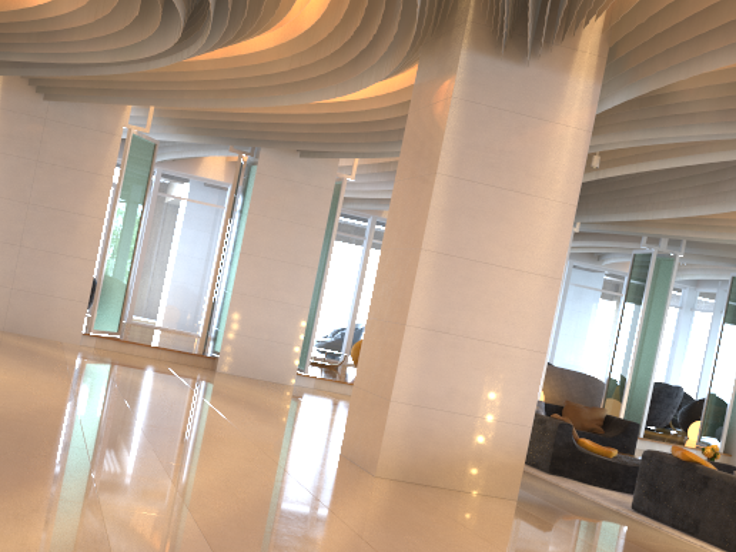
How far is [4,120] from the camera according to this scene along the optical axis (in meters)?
18.9

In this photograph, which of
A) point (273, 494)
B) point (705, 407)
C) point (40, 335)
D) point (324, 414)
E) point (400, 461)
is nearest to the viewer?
point (273, 494)

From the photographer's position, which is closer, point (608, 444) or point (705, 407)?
point (608, 444)

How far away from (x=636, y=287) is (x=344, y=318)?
25.6ft

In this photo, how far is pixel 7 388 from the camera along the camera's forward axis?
36.7ft

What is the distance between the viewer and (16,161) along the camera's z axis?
18.9 meters

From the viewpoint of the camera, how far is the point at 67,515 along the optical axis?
6.10 metres

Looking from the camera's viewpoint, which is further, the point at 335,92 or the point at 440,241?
the point at 335,92

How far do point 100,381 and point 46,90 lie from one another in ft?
21.7

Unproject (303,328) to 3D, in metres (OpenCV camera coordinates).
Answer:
(-1.02, 0.83, 19.75)

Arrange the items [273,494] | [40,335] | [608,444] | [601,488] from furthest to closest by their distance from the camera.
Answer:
[40,335]
[608,444]
[601,488]
[273,494]

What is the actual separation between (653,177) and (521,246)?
24.3 feet

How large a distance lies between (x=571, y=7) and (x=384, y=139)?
22.3ft

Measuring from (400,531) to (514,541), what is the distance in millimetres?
940

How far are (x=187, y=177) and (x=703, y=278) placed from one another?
11092mm

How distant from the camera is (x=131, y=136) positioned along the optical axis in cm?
1941

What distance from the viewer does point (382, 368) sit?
34.7 feet

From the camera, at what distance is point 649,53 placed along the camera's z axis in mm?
9959

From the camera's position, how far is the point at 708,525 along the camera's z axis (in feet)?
33.0

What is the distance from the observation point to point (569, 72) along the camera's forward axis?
10.5 metres

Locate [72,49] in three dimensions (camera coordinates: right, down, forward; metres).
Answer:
(-3.41, -2.61, 14.67)

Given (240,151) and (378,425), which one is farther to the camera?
(240,151)

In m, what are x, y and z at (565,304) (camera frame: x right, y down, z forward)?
(4.54, 0.66, 29.12)
